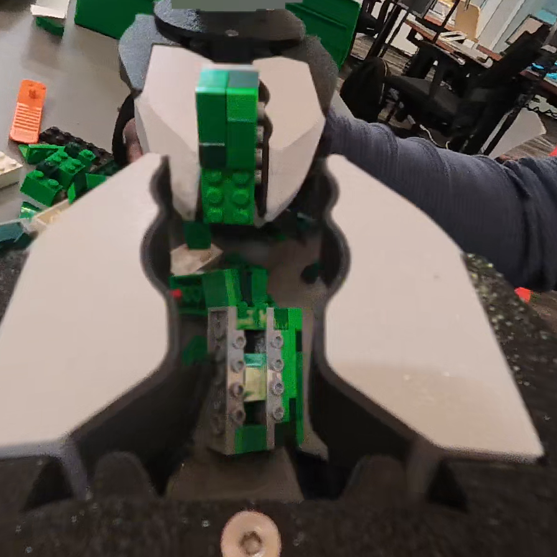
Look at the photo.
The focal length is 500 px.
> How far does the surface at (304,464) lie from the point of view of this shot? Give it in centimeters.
20.5 cm
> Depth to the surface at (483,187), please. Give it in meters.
0.368 m
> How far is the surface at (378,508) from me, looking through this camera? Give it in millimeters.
58 mm
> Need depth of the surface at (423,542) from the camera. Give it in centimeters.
5.6 cm
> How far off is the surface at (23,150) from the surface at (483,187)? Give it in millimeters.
309 mm
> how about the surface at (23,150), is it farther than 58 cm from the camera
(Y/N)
N
